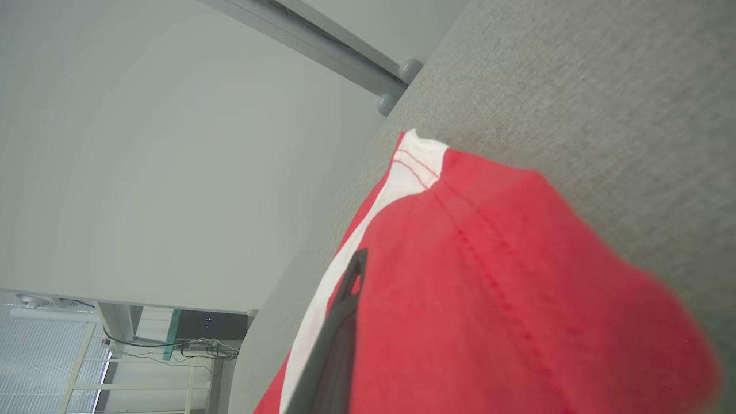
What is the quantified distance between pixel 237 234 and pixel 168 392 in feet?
7.843

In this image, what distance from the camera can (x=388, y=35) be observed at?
1.472 ft

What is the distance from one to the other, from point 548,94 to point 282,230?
73.7cm

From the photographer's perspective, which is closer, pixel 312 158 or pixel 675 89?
pixel 675 89

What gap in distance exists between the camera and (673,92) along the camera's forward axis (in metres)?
0.071

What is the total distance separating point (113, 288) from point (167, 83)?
0.734m

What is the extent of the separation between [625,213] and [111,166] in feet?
2.483

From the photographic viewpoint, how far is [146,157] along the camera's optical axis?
545 millimetres

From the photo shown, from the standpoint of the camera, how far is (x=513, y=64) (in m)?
0.124

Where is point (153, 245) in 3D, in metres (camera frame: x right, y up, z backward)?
(-0.566, -0.039, -0.735)

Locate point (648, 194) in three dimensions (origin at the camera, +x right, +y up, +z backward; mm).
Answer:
(73, 10, -71)

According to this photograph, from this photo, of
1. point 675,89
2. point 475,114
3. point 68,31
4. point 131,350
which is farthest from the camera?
point 131,350

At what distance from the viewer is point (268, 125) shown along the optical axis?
21.14 inches

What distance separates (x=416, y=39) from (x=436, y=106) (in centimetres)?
37.7

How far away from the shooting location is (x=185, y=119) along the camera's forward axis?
0.503m

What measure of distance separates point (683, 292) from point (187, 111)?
626mm

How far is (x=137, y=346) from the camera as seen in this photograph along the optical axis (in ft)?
5.299

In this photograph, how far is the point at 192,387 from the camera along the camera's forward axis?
2351 mm

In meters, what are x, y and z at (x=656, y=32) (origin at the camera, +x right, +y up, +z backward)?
(0.085, 0.059, -0.077)

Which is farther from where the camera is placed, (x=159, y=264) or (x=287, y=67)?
(x=159, y=264)

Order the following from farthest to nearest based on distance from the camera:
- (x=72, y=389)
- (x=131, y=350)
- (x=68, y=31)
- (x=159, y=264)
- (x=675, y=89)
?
(x=72, y=389), (x=131, y=350), (x=159, y=264), (x=68, y=31), (x=675, y=89)

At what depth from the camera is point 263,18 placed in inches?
16.18

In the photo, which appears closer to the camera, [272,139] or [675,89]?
[675,89]
